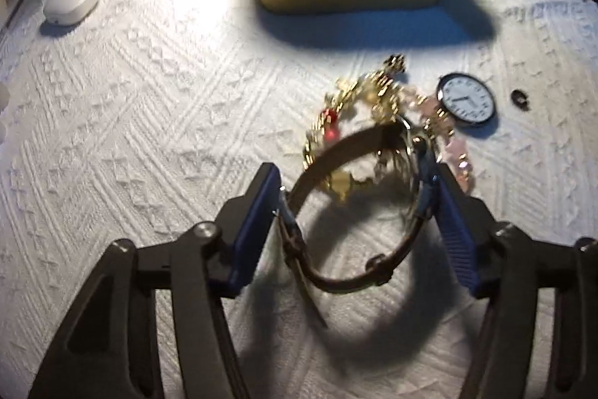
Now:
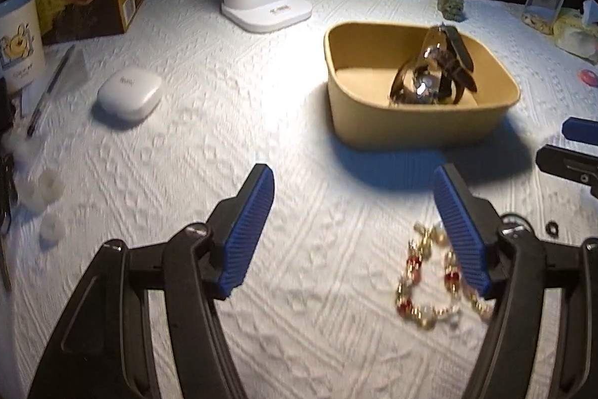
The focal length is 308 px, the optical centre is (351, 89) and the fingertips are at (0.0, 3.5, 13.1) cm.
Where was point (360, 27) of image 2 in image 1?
out of view
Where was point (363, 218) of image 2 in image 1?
[276, 75]
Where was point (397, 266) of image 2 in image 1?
[310, 125]
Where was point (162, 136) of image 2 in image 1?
[94, 30]
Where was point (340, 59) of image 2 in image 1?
out of view
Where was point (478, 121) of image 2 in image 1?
out of view
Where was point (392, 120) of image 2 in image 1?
out of view
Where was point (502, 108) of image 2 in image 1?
out of view
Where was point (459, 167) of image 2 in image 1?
[401, 29]
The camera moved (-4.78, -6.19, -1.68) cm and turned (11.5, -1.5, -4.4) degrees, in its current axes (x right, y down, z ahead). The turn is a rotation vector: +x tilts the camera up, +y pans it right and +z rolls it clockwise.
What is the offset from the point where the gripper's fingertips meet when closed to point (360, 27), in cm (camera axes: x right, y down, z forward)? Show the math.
Match in image 1: out of view, so can't triangulate
Depth: about 28.3 cm
Right of the camera = (x - centre x) * depth / focal length = (360 - 351) * 28.3 / 308 = 0.8 cm
Down from the camera = (y - centre y) * depth / focal length = (27 - 89) * 28.3 / 308 = -5.7 cm
Offset = (right, down, depth) - fingertips = (0.8, -5.7, 28.3) - (0.0, 3.5, 13.1) = (0.8, -9.2, 15.2) cm
Between the fingers? no
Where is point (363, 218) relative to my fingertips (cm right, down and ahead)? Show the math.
Match in image 1: (276, 75)
Lens distortion: too large to triangulate
Depth: about 19.2 cm
Right of the camera: about 0.8 cm
Down from the camera: about 8.5 cm
Offset = (right, down, depth) - fingertips = (0.8, 8.5, 19.2) - (0.0, 3.5, 13.1) = (0.8, 5.0, 6.1) cm
Between the fingers? no
